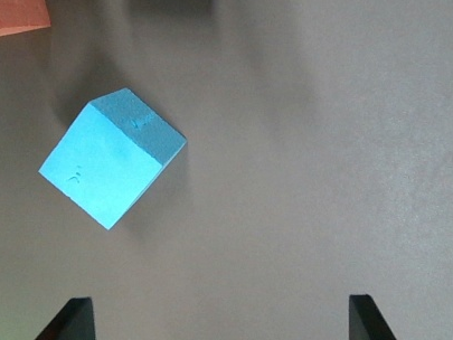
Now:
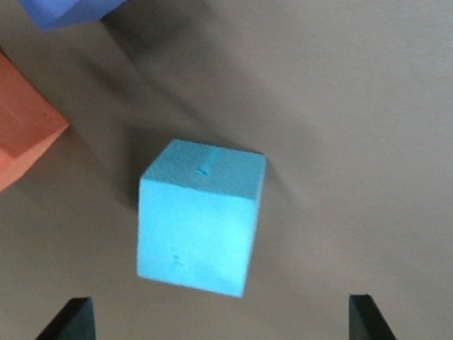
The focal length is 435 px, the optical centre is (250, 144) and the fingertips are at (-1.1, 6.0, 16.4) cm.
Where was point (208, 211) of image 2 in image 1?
[124, 154]
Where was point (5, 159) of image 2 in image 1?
out of view
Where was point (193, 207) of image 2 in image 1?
[114, 145]
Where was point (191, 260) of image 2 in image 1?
[88, 182]
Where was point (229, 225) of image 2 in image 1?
[133, 173]
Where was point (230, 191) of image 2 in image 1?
[148, 150]
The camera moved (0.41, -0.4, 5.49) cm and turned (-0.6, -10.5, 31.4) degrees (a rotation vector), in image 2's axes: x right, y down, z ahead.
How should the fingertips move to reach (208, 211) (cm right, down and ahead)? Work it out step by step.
Match in image 1: (124, 154)
Lens distortion: small
Without the rotation = (124, 154) rotated by (0.6, 10.5, -31.4) degrees = (225, 191)
Shift in y = 191 − 211 = -20 px
Pixels from centre = 191 − 144 = 47 px
Depth = (focal length × move down − pixels from centre × move ahead) ÷ shift = (435 × (-0.4) − 47 × 5.49) ÷ (-20) = (-174 − 258.03) ÷ (-20) = -432.03 ÷ (-20) = 21.6 cm
Right of the camera = (x − centre x) × depth ÷ focal length = (208 − 250) × 21.6 ÷ 435 = -2.1 cm
Down from the camera = (y − centre y) × depth ÷ focal length = (211 − 144) × 21.6 ÷ 435 = 3.3 cm
From the fingertips = (right, down, depth) − fingertips = (-2.1, 3.3, 21.6) − (-1.1, 6.0, 16.4) = (-1.0, -2.7, 5.2) cm
Between the fingers? no
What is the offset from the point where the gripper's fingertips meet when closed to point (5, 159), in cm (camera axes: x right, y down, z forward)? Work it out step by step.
Match in image 1: out of view, so can't triangulate
Estimated depth ≈ 22.2 cm
Right of the camera ≈ -12.7 cm
Down from the camera ≈ 0.7 cm
From the fingertips = (right, down, depth) − fingertips = (-12.7, 0.7, 22.2) − (-1.1, 6.0, 16.4) = (-11.6, -5.3, 5.8) cm
Between the fingers? no
